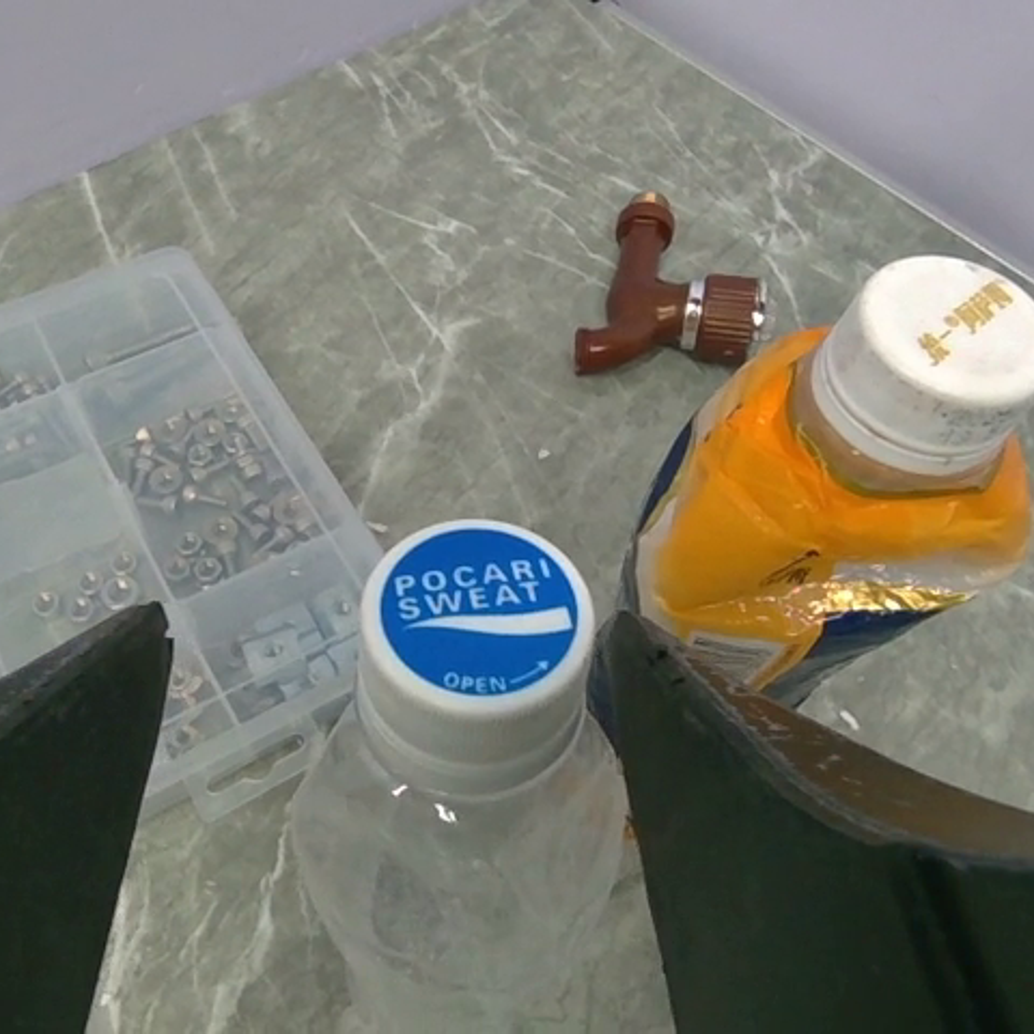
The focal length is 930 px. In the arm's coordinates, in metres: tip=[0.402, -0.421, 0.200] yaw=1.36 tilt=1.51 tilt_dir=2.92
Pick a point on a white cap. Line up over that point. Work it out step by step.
White cap: at (935, 360)
Going straight down, the gripper lands at: (390, 631)
Gap right in the image ≈ 0.077 m
Gap up in the image ≈ 0.025 m
Image right, in the arm's axes = (cos(yaw), sin(yaw)) = (cos(1.36), sin(1.36)) = (0.209, 0.978)
Image up, in the arm's axes = (-sin(yaw), cos(yaw)) = (-0.978, 0.209)
Move = gap right · image right + gap up · image up = 0.077 · (0.209, 0.978) + 0.025 · (-0.978, 0.209) = (-0.008, 0.081) m
New position = tip + move = (0.402, -0.421) + (-0.008, 0.081) = (0.394, -0.340) m
Distance to move = √((-0.008)² + 0.081²) = 0.081 m
Lined up to begin with (within 0.02 m)? 0.081 ≥ 0.02, so no
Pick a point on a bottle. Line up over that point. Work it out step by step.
Bottle: at (832, 518)
Going straight down, the gripper lands at: (390, 631)
Gap right in the image ≈ 0.072 m
Gap up in the image ≈ 0.017 m
Image right, in the arm's axes = (cos(yaw), sin(yaw)) = (cos(1.36), sin(1.36)) = (0.209, 0.978)
Image up, in the arm's axes = (-sin(yaw), cos(yaw)) = (-0.978, 0.209)
Move = gap right · image right + gap up · image up = 0.072 · (0.209, 0.978) + 0.017 · (-0.978, 0.209) = (-0.002, 0.074) m
New position = tip + move = (0.402, -0.421) + (-0.002, 0.074) = (0.400, -0.347) m
Distance to move = √((-0.002)² + 0.074²) = 0.074 m
Lined up to begin with (within 0.02 m)? 0.074 ≥ 0.02, so no
